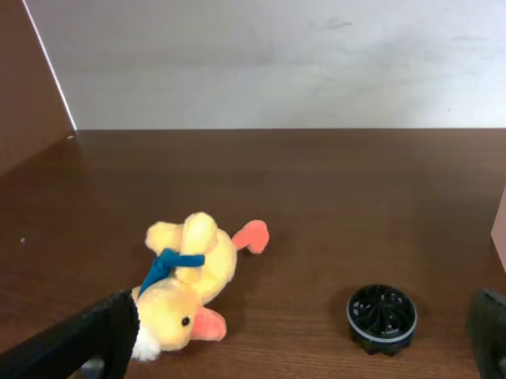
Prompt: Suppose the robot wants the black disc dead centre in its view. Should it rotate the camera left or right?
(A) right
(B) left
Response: A

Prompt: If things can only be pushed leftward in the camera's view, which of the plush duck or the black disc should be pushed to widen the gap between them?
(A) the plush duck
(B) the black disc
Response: A

